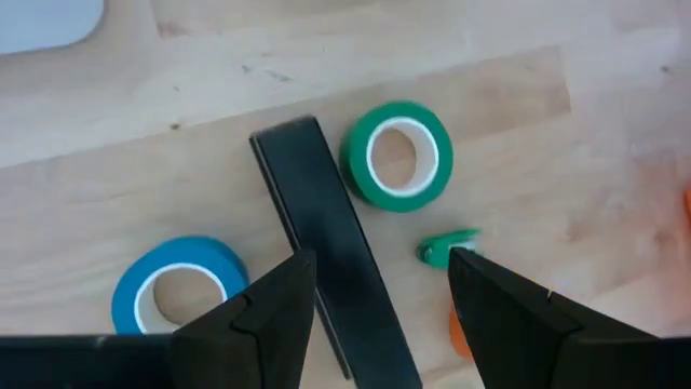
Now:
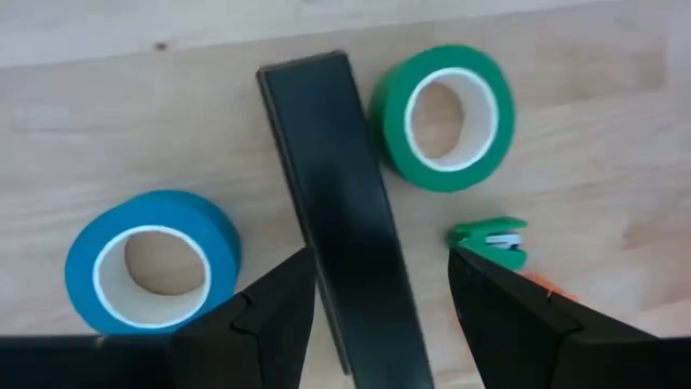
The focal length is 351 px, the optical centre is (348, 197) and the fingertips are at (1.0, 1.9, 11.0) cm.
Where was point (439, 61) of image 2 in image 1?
[387, 113]
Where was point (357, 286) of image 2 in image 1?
[349, 302]
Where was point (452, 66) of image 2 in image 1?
[397, 116]
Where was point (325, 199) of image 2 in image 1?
[313, 231]
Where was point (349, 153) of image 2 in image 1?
[325, 190]
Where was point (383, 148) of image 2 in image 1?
[353, 184]
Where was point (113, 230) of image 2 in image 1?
[148, 271]
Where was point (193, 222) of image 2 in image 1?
[210, 257]
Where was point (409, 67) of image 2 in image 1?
[365, 121]
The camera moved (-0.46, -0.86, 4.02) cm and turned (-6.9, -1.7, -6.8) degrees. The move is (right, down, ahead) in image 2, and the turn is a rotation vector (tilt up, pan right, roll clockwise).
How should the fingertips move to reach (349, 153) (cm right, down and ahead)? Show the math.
Match in image 1: (325, 190)
Lens distortion: small
Without the rotation = (325, 190) rotated by (6.9, 1.7, 6.8) degrees = (339, 145)
Disparity in x = 339 - 349 = -10 px
Pixels from centre = 339 - 348 = -9 px
Depth = (focal length * move right - pixels from centre * move ahead) / disparity = (351 * (-0.46) - (-9) * 4.02) / (-10) = (-161.46 - (-36.18)) / (-10) = -125.28 / (-10) = 12.5 cm
Right of the camera = (x - centre x) * depth / focal length = (349 - 348) * 12.5 / 351 = 0.0 cm
Down from the camera = (y - centre y) * depth / focal length = (153 - 197) * 12.5 / 351 = -1.6 cm
Offset = (right, down, depth) - fingertips = (0.0, -1.6, 12.5) - (1.0, 1.9, 11.0) = (-1.0, -3.5, 1.5) cm
Between the fingers? no
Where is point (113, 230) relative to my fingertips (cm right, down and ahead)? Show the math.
Match in image 1: (148, 271)
Lens distortion: small
Without the rotation = (148, 271) rotated by (6.9, 1.7, 6.8) degrees = (160, 204)
Disparity in x = 160 - 113 = 47 px
Pixels from centre = 160 - 348 = -188 px
Depth = (focal length * move right - pixels from centre * move ahead) / disparity = (351 * (-0.46) - (-188) * 4.02) / 47 = (-161.46 - (-755.76)) / 47 = 594.3 / 47 = 12.6 cm
Right of the camera = (x - centre x) * depth / focal length = (113 - 348) * 12.6 / 351 = -8.4 cm
Down from the camera = (y - centre y) * depth / focal length = (230 - 197) * 12.6 / 351 = 1.2 cm
Offset = (right, down, depth) - fingertips = (-8.4, 1.2, 12.6) - (1.0, 1.9, 11.0) = (-9.4, -0.7, 1.6) cm
Between the fingers? no
